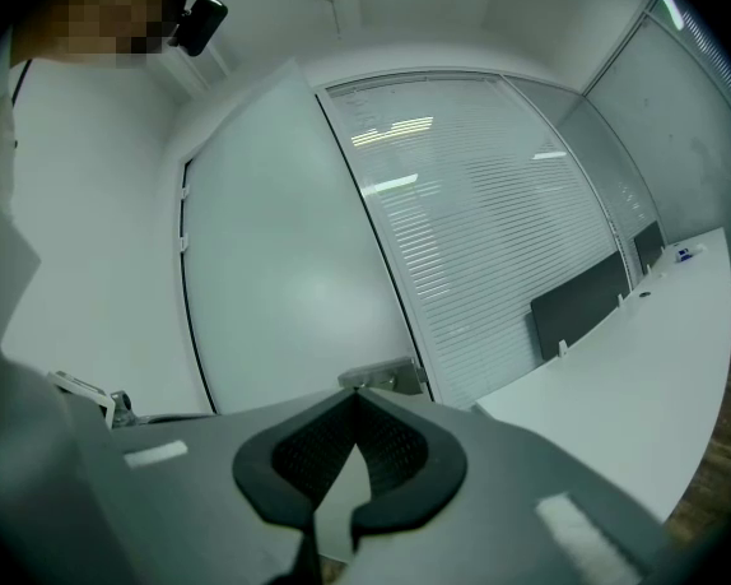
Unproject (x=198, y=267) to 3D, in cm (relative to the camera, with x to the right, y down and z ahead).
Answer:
(-75.0, -11.8, 69.1)

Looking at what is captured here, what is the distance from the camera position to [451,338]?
0.603 m

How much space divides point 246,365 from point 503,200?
119.7 cm

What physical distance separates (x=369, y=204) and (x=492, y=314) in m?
0.572

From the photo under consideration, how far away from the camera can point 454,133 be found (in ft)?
2.245

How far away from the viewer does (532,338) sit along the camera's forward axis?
58.0 cm

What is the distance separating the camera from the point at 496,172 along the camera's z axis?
2.149 ft

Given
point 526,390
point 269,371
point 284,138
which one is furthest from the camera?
point 284,138

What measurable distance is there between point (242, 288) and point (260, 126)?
885 mm

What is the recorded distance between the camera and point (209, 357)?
2.118 ft

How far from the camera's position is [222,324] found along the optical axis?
657mm

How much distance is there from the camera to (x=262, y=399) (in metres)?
0.617

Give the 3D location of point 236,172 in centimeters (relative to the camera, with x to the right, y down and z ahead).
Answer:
(-61.7, -58.4, 73.2)

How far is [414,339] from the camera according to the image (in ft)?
1.938

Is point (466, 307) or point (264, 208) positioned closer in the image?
point (466, 307)

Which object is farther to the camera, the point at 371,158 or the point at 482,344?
the point at 371,158

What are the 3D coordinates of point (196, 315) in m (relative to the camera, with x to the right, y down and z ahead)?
(-0.735, 0.099, 0.668)

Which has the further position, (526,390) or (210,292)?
(210,292)

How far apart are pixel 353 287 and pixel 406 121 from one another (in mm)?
794

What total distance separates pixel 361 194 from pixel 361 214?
76 mm

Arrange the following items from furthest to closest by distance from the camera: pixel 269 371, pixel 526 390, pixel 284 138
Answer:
pixel 284 138 → pixel 269 371 → pixel 526 390

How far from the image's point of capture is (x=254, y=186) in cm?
71.3

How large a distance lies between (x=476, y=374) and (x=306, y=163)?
104.5 centimetres
